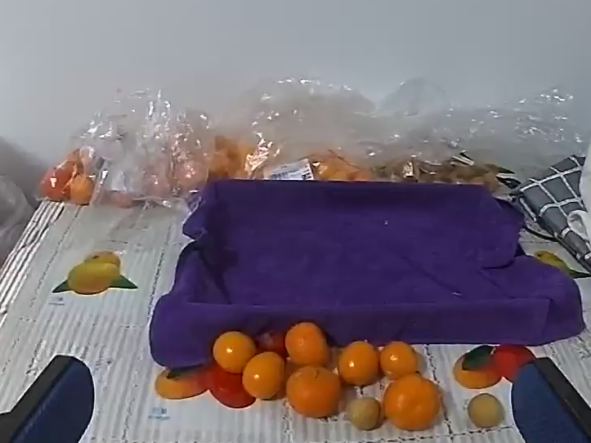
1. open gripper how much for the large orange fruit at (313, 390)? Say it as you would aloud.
Four centimetres.
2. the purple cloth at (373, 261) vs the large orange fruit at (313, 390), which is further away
The purple cloth.
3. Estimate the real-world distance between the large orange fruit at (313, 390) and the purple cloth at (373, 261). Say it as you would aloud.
Nineteen centimetres.
